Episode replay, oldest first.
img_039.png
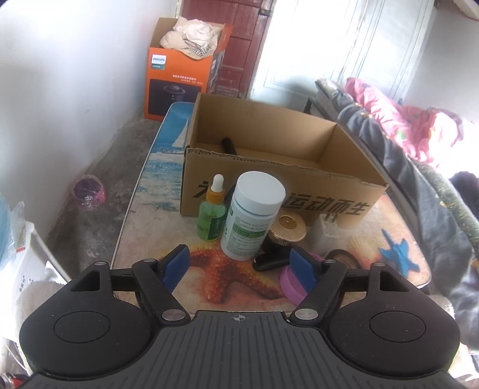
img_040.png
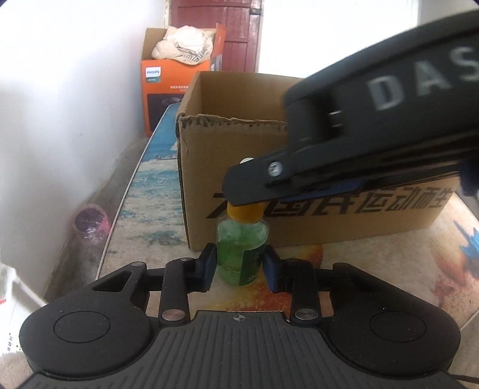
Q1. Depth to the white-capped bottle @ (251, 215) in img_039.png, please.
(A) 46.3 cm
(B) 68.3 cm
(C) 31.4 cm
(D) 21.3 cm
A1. (D) 21.3 cm

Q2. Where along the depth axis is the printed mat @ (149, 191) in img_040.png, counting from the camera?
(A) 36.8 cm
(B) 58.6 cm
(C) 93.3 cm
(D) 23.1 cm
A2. (D) 23.1 cm

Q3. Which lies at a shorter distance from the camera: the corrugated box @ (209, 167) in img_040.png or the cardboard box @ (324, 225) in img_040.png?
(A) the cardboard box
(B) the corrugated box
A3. (B) the corrugated box

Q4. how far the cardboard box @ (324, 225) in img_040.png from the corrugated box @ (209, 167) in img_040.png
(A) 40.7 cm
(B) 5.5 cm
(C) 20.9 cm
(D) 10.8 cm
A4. (D) 10.8 cm

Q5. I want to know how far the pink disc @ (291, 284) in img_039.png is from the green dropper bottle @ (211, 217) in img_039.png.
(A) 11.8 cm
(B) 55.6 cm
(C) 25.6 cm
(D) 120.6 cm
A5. (A) 11.8 cm

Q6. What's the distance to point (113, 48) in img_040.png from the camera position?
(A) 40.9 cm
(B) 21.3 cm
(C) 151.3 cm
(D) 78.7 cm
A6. (D) 78.7 cm

